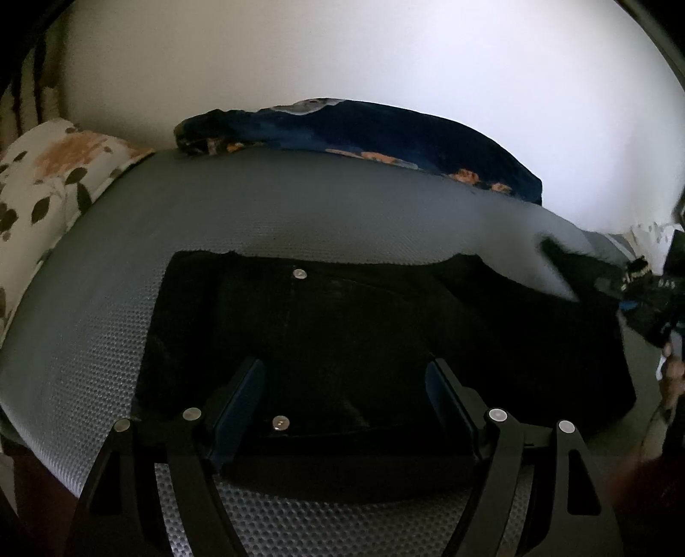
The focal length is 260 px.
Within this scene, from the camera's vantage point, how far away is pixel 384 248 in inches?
11.75

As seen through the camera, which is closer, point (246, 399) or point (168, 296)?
point (246, 399)

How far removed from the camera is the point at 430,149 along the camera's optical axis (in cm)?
42.8

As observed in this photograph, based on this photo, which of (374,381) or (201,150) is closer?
(374,381)

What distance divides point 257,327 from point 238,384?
0.294 ft

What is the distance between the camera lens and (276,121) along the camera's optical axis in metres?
0.394

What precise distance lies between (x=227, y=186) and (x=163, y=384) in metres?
0.317

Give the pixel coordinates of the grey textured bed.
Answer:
(107, 300)

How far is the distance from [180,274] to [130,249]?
167 millimetres

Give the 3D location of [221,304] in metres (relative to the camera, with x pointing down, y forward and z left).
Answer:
(0.010, 0.168, 0.083)

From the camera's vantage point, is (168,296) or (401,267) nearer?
(168,296)

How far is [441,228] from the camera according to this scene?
0.350 m

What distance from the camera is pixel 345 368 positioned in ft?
0.622

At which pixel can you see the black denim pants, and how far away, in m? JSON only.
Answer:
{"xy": [334, 326], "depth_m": 0.204}

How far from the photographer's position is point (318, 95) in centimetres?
43.9

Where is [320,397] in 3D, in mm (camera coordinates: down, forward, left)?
(74, 172, 15)

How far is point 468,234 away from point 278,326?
0.309m

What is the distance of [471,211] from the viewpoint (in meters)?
0.406

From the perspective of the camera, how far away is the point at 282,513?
0.119 metres
